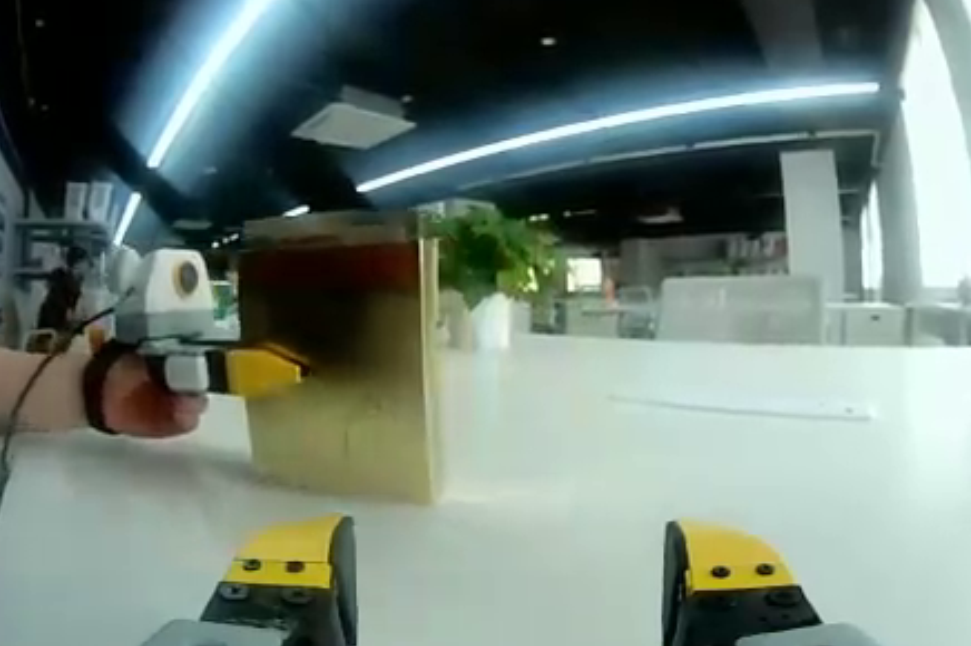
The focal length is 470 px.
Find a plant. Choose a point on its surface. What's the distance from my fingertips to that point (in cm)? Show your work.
Where the fingertips would meet: pixel (560, 493), depth ~ 12.8 cm
Plant: pixel (491, 252), depth ~ 94.0 cm
Forward = object depth - fingertip depth = 94.0 - 12.8 = 81.2 cm
Right of the fingertips ~ -7.1 cm
Down from the fingertips ~ -15.1 cm
Distance = sqrt(forward**2 + right**2 + down**2) = sqrt(81.2**2 + (-7.1)**2 + (-15.1)**2) = 82.9 cm
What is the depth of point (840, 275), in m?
4.320
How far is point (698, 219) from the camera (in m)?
5.184
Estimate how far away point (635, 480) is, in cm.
28.7
